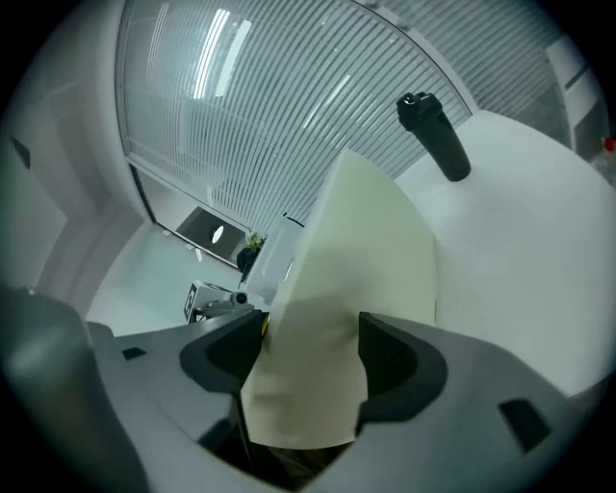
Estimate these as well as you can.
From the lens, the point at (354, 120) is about 36.2 centimeters away.
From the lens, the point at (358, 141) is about 40.5 centimeters away.
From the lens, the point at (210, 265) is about 147.3 centimeters away.
